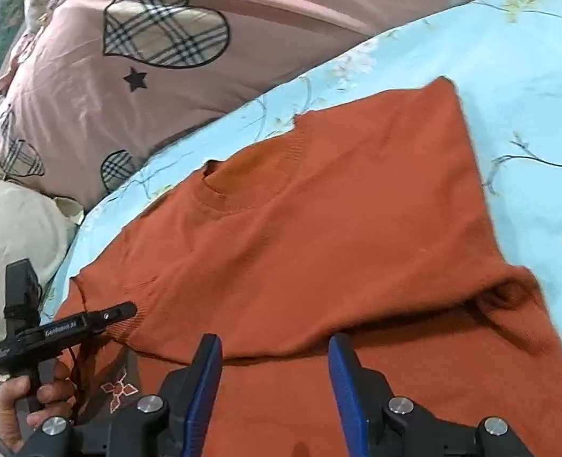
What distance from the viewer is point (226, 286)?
29.3 cm

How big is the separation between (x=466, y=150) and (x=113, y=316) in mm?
363

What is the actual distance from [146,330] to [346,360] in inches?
11.15

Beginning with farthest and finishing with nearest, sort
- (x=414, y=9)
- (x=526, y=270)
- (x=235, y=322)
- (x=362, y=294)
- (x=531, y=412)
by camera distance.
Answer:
1. (x=414, y=9)
2. (x=235, y=322)
3. (x=362, y=294)
4. (x=526, y=270)
5. (x=531, y=412)

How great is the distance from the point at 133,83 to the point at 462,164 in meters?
0.474

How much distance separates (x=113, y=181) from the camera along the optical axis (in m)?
0.626

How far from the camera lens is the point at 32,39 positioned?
0.453m

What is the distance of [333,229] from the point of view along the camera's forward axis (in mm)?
255

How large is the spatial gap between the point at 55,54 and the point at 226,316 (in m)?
0.533

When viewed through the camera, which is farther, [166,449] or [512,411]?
[512,411]

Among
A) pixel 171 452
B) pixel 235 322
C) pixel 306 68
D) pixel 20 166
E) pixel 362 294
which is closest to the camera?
pixel 171 452

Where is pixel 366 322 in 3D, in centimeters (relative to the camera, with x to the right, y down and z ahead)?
(5.2, 5.6, 18.8)

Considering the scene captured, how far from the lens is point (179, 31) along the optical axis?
0.390 metres

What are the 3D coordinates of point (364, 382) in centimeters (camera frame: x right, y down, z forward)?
(2.5, 4.5, 8.7)

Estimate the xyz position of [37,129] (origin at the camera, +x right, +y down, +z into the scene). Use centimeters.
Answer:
(-49.7, -21.8, 52.1)

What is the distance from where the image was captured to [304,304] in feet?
0.755

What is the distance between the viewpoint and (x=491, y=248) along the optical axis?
0.476ft

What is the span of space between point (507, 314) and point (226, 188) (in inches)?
12.36

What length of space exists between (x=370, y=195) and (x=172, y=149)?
39.7 cm

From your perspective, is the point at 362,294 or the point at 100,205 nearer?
the point at 362,294

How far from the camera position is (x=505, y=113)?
21.2 centimetres

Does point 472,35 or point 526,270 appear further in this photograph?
point 472,35

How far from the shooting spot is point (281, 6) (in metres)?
0.364
